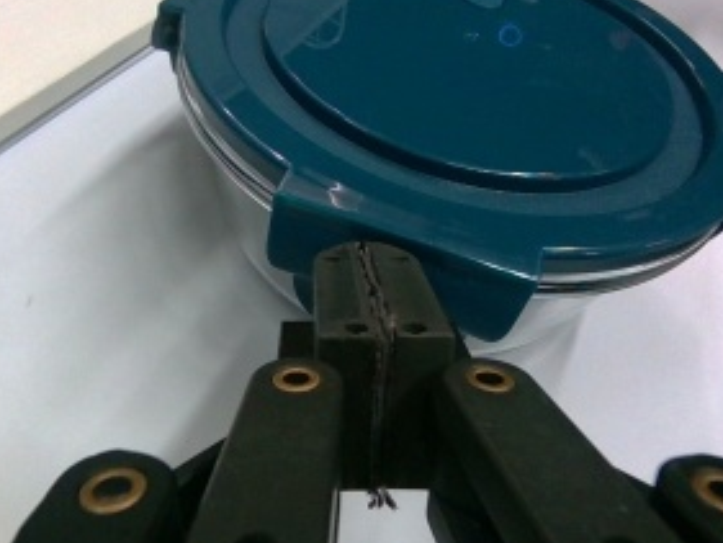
(1) Would you say the point at x=325, y=325 or the point at x=626, y=325 is farther from the camera? Tell me briefly.
Solution: The point at x=626, y=325 is farther.
(2) please estimate depth for the point at x=117, y=150
Tell me briefly.
Solution: About 192 millimetres from the camera.
(3) Using depth, how far is the point at x=117, y=150 from the point at x=405, y=11? Tell me briefly.
Solution: 110 millimetres or so.
